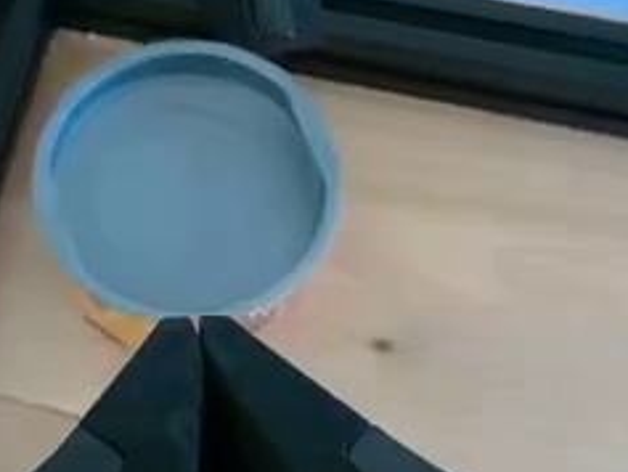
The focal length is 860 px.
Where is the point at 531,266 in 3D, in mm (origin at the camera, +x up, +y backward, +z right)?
(-7, -220, 49)

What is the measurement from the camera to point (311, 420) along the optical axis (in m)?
0.079

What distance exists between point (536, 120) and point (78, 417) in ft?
0.447

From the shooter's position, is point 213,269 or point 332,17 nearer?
point 213,269

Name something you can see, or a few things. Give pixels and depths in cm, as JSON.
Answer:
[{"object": "grey-topped can", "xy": [186, 200], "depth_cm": 17.9}]

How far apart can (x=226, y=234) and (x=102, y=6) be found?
0.076 meters

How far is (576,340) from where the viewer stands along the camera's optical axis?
21.5 centimetres

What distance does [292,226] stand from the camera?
181mm

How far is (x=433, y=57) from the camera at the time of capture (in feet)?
0.728

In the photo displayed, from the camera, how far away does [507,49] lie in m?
0.224

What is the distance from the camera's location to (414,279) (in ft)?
0.701

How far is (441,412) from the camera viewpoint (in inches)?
8.00

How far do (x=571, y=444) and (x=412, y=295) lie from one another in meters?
0.045

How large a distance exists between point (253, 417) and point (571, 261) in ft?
0.519

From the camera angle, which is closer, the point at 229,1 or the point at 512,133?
the point at 229,1

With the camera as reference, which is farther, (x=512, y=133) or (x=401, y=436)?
(x=512, y=133)

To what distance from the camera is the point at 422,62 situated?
0.223 m

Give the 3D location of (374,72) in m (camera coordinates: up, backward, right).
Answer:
(0.042, -0.229, 0.014)
